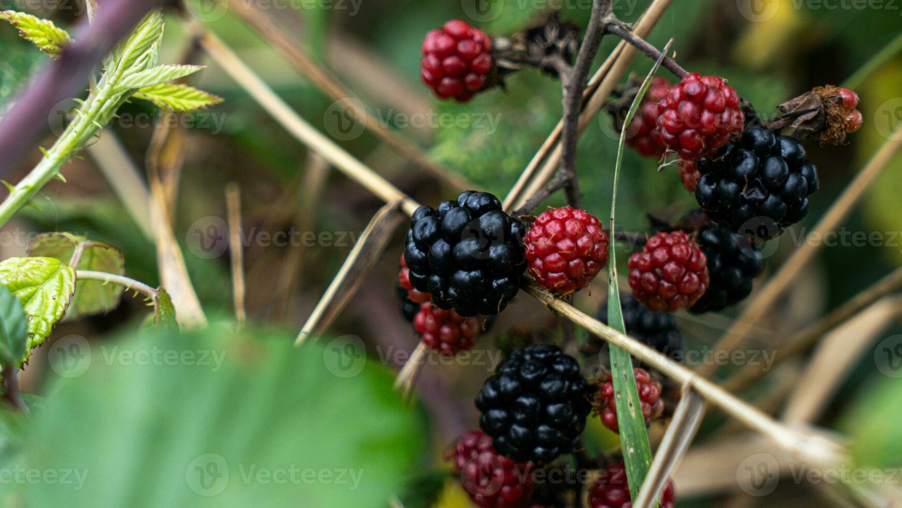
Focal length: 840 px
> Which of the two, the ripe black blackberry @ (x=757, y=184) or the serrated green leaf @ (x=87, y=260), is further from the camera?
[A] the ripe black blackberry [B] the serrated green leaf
[B]
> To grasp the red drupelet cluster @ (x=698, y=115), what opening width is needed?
1.3 centimeters.
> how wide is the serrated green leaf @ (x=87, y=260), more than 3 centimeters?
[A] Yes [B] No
[B]
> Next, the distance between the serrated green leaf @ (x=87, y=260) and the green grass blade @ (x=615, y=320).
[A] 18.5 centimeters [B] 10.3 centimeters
[B]
